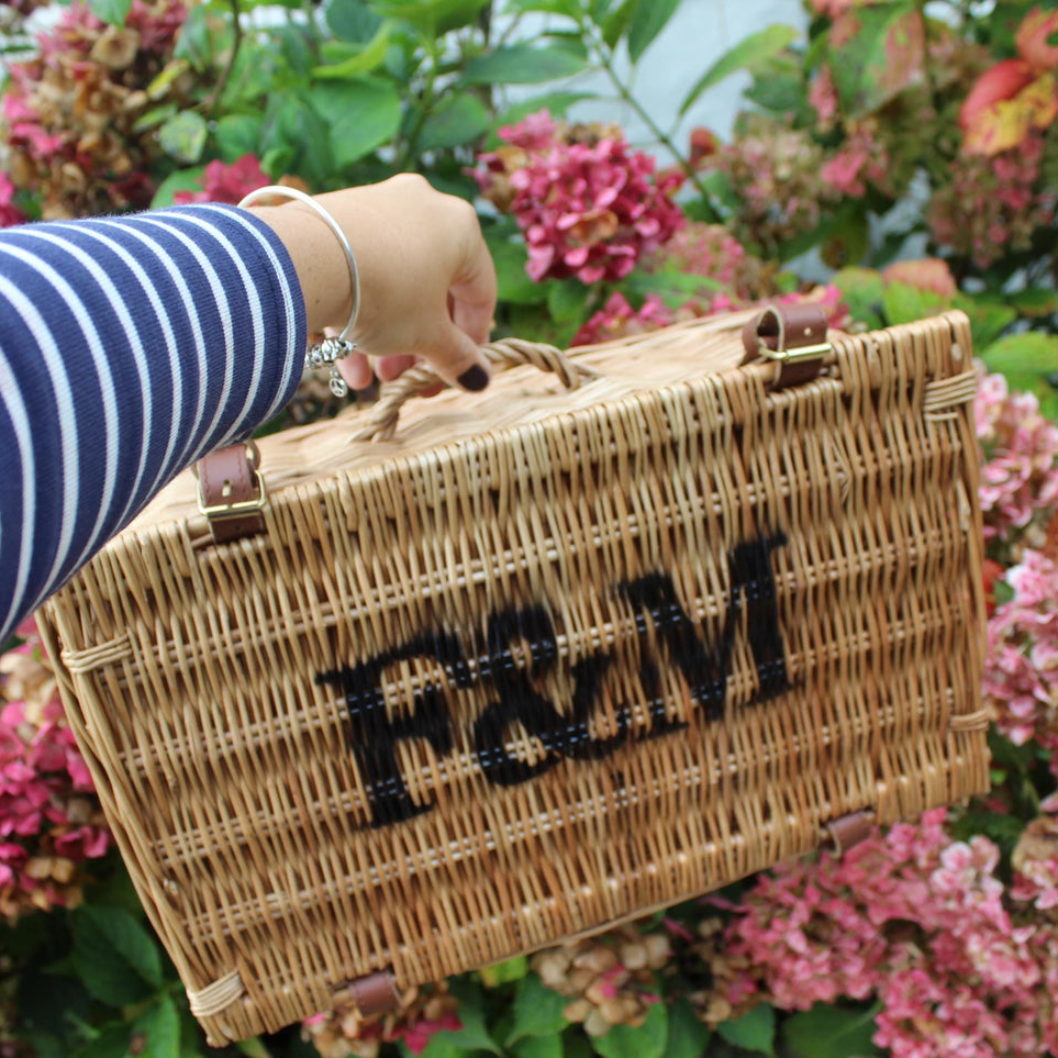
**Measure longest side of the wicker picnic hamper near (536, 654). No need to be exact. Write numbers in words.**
Thirty-five centimetres

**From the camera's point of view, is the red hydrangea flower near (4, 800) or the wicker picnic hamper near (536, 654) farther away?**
The red hydrangea flower

